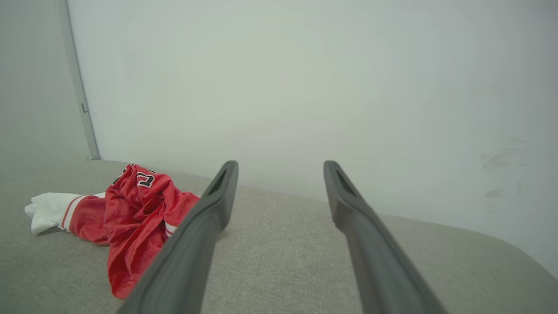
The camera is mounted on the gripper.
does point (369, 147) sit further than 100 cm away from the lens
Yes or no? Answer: no
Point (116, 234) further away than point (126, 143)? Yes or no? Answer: no
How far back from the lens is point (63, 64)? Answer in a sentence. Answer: The estimated depth of point (63, 64) from the camera is 72.3 cm.
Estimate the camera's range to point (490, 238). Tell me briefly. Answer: The distance from the camera to point (490, 238) is 40.1 cm.
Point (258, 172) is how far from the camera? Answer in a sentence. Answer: The distance from the camera to point (258, 172) comes out to 69.2 cm.
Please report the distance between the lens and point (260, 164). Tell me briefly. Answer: Point (260, 164) has a depth from the camera of 68.2 cm.
